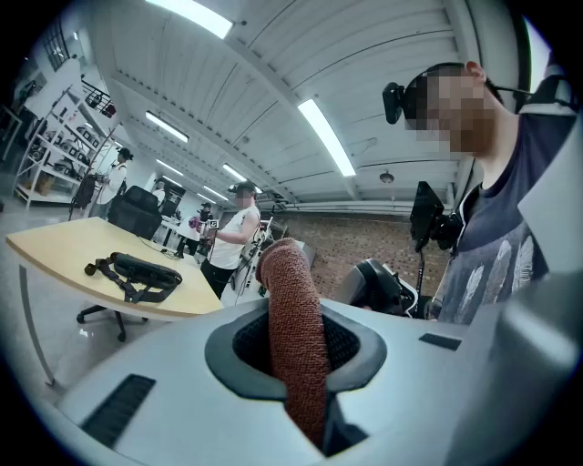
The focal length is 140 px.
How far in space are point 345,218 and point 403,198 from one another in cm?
128.2

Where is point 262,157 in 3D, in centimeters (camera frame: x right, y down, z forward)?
(-62.1, -162.1, 274.6)

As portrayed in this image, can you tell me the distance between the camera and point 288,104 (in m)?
1.255

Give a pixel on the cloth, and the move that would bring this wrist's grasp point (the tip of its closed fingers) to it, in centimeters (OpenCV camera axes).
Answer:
(293, 336), offset (-0.7, 0.6, -4.3)

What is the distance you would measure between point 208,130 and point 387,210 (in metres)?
3.843

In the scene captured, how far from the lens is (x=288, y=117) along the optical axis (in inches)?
64.62

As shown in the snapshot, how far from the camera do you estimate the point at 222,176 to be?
4308 millimetres

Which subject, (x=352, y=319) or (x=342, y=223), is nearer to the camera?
(x=352, y=319)

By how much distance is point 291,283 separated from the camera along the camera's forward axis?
0.282 feet

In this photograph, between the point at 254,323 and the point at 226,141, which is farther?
the point at 226,141

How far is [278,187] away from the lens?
358.0 cm

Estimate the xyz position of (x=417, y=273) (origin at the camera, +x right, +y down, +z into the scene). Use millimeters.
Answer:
(2068, 691, 1742)

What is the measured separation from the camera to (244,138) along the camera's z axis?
2328 millimetres

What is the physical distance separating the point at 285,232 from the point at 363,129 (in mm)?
3192

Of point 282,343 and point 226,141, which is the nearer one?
point 282,343

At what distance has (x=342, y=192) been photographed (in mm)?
2955

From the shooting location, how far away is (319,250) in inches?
122.98

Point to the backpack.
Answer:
[137, 271]

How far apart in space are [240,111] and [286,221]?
3091mm
